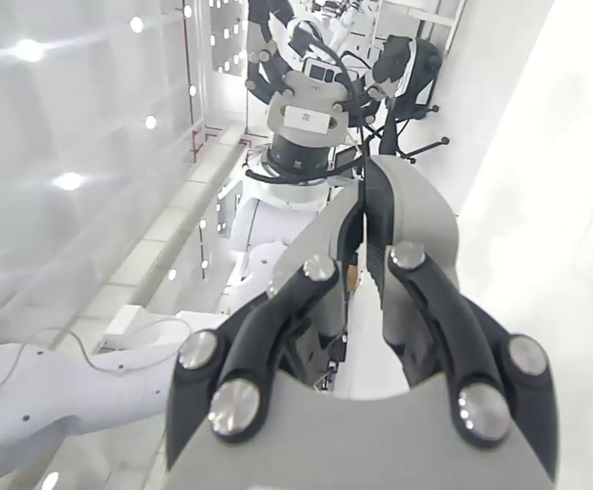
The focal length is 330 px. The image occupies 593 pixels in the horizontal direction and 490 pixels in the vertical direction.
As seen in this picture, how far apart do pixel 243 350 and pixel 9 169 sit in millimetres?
5257

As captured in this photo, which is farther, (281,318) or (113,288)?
(113,288)

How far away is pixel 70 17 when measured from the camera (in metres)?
4.220

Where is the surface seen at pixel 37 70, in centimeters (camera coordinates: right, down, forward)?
(-291.5, -206.6, 409.8)

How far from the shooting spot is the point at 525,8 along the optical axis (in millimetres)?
1236

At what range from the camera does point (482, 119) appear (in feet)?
5.291

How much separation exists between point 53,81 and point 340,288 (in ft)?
18.014

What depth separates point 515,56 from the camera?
1.307 metres

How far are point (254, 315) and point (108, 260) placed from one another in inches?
256.03

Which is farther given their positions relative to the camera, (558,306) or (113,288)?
(113,288)

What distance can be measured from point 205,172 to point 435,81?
5197 mm

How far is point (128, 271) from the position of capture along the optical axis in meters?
6.114

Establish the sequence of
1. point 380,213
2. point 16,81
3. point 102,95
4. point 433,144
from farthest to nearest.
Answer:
1. point 102,95
2. point 16,81
3. point 433,144
4. point 380,213

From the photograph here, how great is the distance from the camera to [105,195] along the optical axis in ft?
17.883

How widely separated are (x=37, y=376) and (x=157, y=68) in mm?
6329

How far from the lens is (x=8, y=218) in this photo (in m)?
4.414

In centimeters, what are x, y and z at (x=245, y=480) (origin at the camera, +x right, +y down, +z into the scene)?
(-0.6, 3.5, 6.2)

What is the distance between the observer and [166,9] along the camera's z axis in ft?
17.786

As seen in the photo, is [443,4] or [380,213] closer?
[380,213]

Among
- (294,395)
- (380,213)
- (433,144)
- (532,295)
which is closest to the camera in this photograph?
(294,395)

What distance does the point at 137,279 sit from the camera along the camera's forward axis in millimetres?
6022

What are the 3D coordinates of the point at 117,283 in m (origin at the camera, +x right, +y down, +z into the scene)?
(-2.696, 0.482, 6.058)

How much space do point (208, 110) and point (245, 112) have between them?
2.817ft
